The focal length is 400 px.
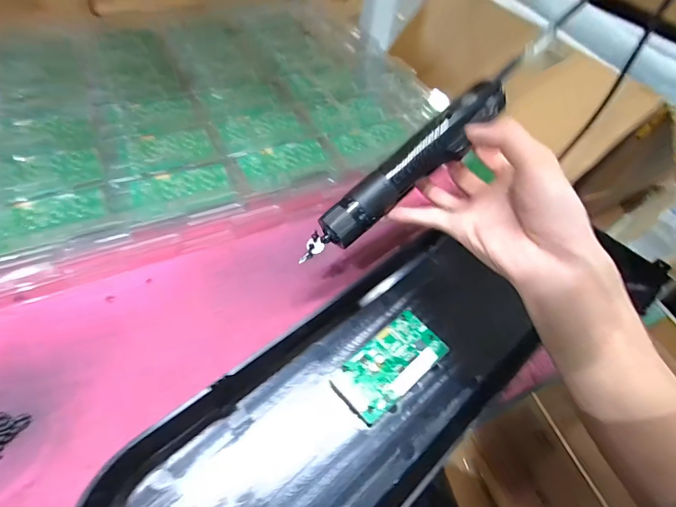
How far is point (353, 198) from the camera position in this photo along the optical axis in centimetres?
31.7

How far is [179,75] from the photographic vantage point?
20.51 inches

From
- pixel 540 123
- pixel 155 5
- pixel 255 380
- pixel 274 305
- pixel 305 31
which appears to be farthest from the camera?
pixel 155 5

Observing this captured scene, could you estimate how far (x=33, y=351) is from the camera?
30.6 cm

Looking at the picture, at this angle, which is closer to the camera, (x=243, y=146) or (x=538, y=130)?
(x=243, y=146)

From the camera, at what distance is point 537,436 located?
62.0 centimetres

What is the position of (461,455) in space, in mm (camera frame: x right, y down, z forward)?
(258, 423, 825)

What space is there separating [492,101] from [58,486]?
0.429m

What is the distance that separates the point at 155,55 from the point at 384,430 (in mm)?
553

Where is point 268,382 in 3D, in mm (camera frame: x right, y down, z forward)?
(-55, 102, 313)

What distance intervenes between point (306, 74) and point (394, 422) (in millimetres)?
455

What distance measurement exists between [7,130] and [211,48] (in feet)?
0.909

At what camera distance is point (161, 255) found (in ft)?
1.205

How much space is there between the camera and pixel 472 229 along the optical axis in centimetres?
28.4

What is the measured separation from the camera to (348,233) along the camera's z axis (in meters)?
0.313

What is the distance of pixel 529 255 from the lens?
25.0 cm

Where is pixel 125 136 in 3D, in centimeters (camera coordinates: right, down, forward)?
(-23.5, -12.9, 43.8)

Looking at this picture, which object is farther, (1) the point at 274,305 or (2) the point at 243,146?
(2) the point at 243,146

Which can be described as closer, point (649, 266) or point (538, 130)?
point (649, 266)

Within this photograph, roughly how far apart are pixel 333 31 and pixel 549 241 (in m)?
0.541

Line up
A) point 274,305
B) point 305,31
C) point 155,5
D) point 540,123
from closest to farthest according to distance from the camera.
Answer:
point 274,305
point 540,123
point 305,31
point 155,5

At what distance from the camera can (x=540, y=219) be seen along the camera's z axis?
9.80 inches

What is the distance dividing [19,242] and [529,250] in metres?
0.401
